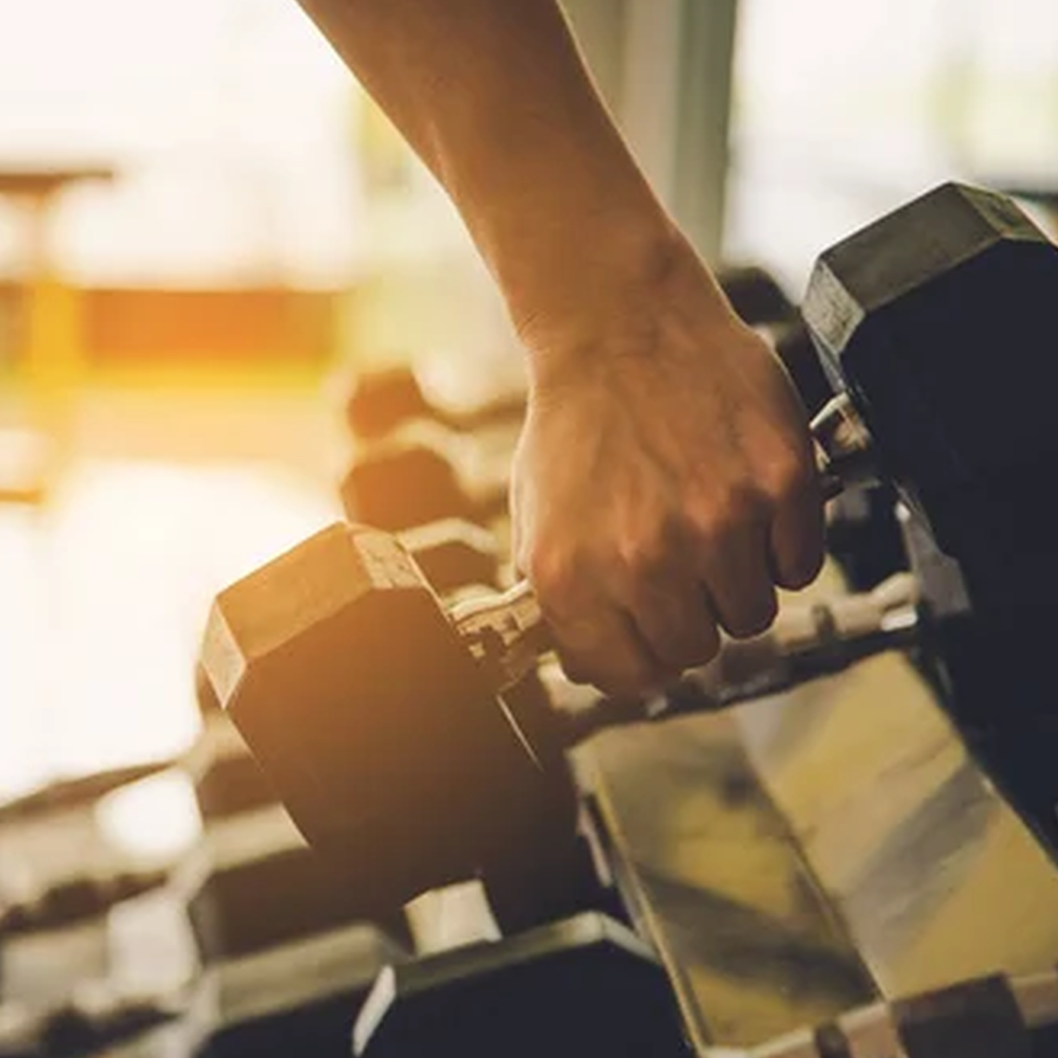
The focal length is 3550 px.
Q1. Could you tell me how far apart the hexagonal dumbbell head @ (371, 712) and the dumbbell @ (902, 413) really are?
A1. ~0.196 metres

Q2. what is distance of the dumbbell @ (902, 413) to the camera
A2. ~1.140 metres

